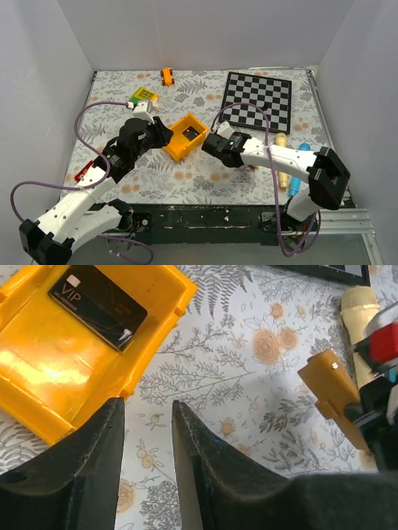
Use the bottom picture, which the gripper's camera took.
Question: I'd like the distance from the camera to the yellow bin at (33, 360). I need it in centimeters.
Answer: 34.0 centimeters.

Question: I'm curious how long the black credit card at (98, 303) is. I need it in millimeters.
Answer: 88 millimeters.

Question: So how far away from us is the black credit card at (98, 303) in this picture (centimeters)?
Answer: 37.2 centimeters.

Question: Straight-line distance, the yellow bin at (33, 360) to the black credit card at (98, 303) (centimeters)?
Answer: 8.4 centimeters.

